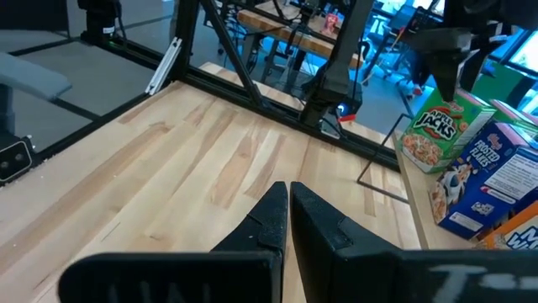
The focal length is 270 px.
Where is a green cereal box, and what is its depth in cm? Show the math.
Position in the image: (447, 123)
Edge pixels: (413, 161), (470, 94)
Size in pixels = sqrt((470 - 413)^2 + (161 - 94)^2) = 88 px
Real size: about 12.5 cm
Depth = focal length * real size / size in pixels = 270 * 12.5 / 88 = 38.4 cm
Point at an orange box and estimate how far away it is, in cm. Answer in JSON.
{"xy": [514, 236], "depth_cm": 23.2}
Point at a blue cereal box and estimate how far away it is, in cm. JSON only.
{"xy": [484, 183], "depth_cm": 28.5}
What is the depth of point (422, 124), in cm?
43.6
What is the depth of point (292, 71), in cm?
317.1
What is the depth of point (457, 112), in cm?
38.1
